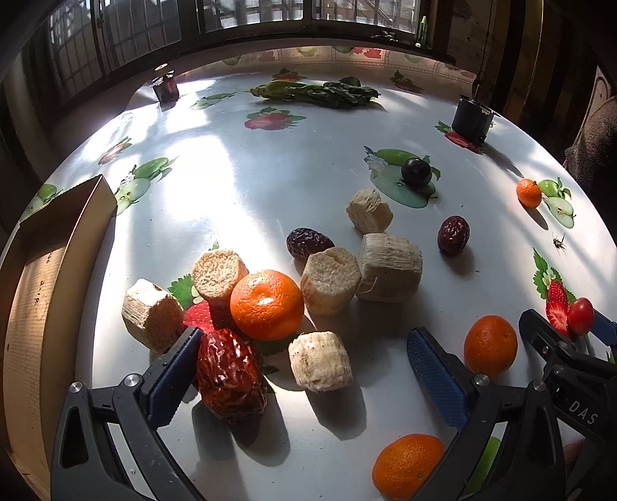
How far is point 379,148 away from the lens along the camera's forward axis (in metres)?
0.210

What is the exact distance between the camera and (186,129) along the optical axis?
10.02 inches

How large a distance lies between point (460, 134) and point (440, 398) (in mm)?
346

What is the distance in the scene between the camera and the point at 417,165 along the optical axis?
16.4 cm

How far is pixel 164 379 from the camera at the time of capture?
0.065 metres

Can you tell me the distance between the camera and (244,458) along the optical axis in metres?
0.076

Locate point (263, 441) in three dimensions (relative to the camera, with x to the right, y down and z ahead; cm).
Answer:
(-1.9, 8.1, 8.1)

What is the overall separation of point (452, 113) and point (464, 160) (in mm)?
207

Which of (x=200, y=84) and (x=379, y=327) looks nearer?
(x=379, y=327)

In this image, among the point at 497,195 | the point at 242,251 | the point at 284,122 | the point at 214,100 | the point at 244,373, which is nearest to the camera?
the point at 244,373

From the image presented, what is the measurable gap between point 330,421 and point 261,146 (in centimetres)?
22.6

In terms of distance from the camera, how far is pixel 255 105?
289 mm

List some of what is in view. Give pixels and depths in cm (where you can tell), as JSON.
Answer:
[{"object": "small dark jar", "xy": [166, 86], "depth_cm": 35.9}, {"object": "pale cut chunk", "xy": [321, 360], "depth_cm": 8.3}, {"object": "red date", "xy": [231, 376], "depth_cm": 8.0}, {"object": "cardboard box", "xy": [46, 285]}, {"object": "mandarin", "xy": [266, 304], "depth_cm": 9.3}]

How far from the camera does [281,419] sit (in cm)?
8.8

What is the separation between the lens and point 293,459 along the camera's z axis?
0.250 feet

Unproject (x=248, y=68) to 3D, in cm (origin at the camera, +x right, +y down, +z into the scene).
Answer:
(-13.7, -44.4, 40.6)

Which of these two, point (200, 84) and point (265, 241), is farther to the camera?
point (200, 84)

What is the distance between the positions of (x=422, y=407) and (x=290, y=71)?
591 millimetres
